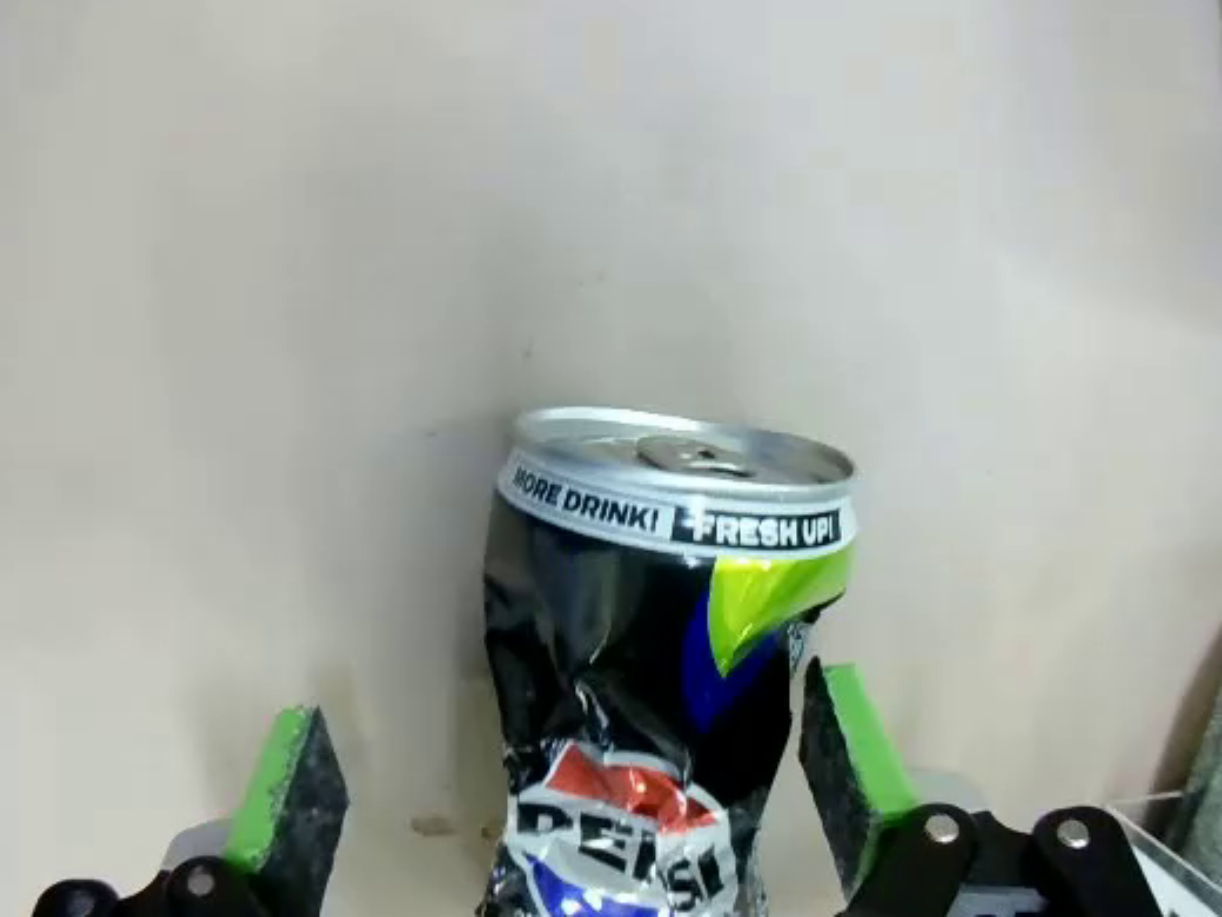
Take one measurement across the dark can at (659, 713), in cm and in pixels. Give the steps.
Physical size ≈ 4.5 cm
Opposite edges: (498, 696), (790, 728)
Size in the image = sqrt((790 - 498)^2 + (728 - 696)^2) = 294 px
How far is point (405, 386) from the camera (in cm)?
15.6
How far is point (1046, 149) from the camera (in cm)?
13.7
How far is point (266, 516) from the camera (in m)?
0.16
